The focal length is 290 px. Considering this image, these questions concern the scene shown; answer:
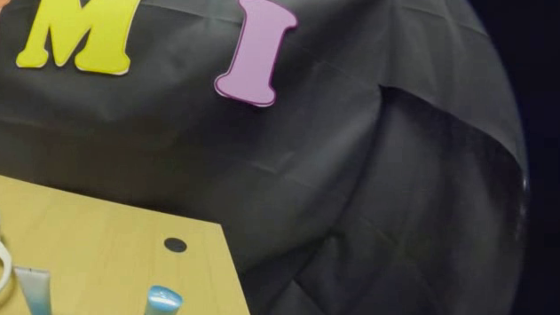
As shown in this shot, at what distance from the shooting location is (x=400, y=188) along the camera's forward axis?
0.870 metres

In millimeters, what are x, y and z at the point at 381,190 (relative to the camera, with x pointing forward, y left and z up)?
(913, -334, -99)

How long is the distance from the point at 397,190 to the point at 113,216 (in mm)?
835

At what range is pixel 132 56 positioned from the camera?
2.101 ft

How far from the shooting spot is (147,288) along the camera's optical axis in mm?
444

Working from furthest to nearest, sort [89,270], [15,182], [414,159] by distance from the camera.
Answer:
[414,159] → [15,182] → [89,270]

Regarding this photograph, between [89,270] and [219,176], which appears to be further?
[219,176]

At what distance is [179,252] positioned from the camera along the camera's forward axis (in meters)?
0.606

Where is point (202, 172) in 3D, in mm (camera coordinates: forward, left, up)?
(780, 210, -44)

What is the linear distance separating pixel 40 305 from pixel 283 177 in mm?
726

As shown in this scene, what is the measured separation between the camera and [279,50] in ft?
2.522

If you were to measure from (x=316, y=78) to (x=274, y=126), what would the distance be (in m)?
0.211

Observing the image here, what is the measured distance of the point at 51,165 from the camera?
2.028ft

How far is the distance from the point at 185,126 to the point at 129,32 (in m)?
0.331

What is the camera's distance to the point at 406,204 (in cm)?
84.1

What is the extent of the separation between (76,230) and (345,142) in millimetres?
795

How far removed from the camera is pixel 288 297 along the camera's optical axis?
3.280 feet

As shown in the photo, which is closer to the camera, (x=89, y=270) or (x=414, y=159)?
(x=89, y=270)

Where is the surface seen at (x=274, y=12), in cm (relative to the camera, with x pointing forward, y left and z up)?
(73.5, -2.5, 46.2)

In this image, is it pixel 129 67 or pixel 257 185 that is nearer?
pixel 129 67

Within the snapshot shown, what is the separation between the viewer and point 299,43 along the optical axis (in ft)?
2.580

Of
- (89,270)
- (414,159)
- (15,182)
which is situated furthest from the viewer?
(414,159)

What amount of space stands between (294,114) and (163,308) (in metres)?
0.684
